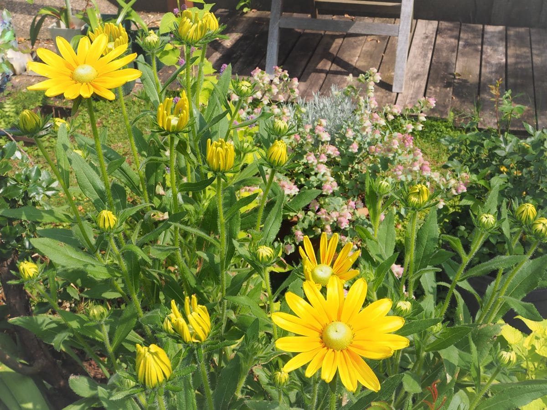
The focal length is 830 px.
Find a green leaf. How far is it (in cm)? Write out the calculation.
Position in the image: (72, 257)
Opposite edges: (30, 240), (116, 275)
Span in the image = √((116 - 30)² + (275 - 240)²) = 93 px
True span ≈ 8.5 cm
Depth = focal length · true span / span in the image = 830 · 8.5 / 93 = 75.9 cm
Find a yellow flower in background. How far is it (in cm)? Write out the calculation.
Position in the image: (338, 333)
Opposite edges: (271, 319), (406, 346)
Span in the image = √((406 - 271)² + (346 - 319)²) = 138 px
True span ≈ 10.0 cm
Depth = focal length · true span / span in the image = 830 · 10.0 / 138 = 60.1 cm
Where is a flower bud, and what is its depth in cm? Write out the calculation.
Position in the image: (152, 365)
Opposite edges: (147, 346), (157, 385)
Span in the image = √((157 - 147)² + (385 - 346)²) = 40 px
True span ≈ 2.8 cm
Depth = focal length · true span / span in the image = 830 · 2.8 / 40 = 58.1 cm
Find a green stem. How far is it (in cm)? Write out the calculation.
Position in the image: (133, 144)
Opposite edges: (118, 87), (147, 202)
Span in the image = √((147 - 118)² + (202 - 87)²) = 119 px
True span ≈ 11.5 cm
Depth = focal length · true span / span in the image = 830 · 11.5 / 119 = 80.2 cm
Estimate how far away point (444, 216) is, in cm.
114.1
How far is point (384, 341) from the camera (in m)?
0.59
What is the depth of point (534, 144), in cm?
102.8
